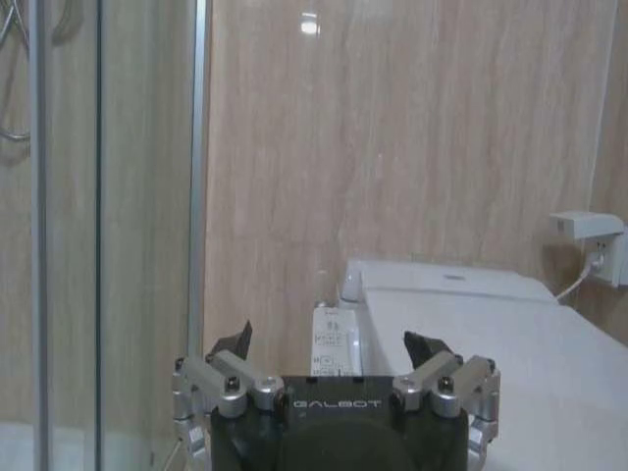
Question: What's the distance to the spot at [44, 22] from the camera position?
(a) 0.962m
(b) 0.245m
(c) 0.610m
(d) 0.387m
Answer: (d) 0.387m

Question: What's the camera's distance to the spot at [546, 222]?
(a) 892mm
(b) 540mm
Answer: (a) 892mm

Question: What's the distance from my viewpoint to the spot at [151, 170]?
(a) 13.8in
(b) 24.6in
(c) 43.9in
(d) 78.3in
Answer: (b) 24.6in

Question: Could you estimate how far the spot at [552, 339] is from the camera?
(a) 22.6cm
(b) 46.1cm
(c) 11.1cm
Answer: (b) 46.1cm

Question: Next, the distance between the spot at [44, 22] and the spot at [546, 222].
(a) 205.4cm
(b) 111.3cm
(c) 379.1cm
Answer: (b) 111.3cm

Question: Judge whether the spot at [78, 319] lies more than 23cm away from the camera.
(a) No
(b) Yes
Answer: (b) Yes

